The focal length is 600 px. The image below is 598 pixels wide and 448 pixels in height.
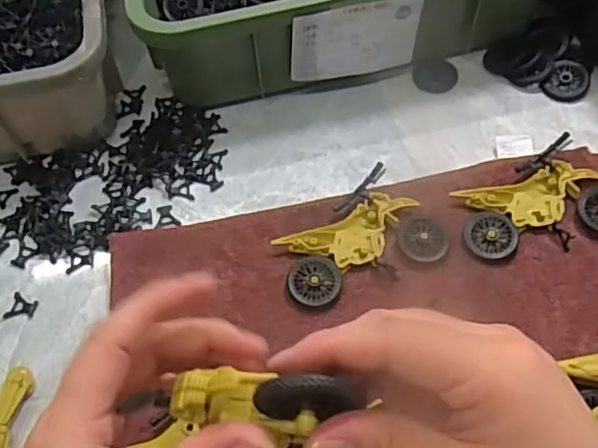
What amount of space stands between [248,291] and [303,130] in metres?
0.161

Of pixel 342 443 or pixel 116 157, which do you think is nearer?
pixel 342 443

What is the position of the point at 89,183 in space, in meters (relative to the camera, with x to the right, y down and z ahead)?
(-0.171, -0.033, 0.491)

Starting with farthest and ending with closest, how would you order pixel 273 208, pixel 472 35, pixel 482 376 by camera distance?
1. pixel 472 35
2. pixel 273 208
3. pixel 482 376

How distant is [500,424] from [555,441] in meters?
0.016

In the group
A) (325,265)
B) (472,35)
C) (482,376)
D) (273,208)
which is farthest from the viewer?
(472,35)

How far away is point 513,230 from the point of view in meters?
0.434

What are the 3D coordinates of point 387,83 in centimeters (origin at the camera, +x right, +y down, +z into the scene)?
(7.9, -12.7, 54.4)

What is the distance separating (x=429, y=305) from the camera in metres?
0.413

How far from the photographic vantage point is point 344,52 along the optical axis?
499 mm

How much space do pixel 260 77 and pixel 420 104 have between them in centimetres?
14.1

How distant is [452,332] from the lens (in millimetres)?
194

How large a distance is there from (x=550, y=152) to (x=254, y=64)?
0.240 metres

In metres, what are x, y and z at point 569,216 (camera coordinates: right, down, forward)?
(0.195, -0.005, 0.441)

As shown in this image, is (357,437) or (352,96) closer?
(357,437)

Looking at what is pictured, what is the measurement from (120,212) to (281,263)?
0.451 feet

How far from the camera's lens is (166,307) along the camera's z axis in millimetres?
216

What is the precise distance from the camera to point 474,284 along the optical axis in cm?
41.9

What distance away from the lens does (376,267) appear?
42.8 cm

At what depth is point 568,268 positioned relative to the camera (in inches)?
16.63

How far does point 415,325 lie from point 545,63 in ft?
1.337

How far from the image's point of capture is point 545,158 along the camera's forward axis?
459 millimetres

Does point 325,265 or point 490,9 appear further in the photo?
point 490,9
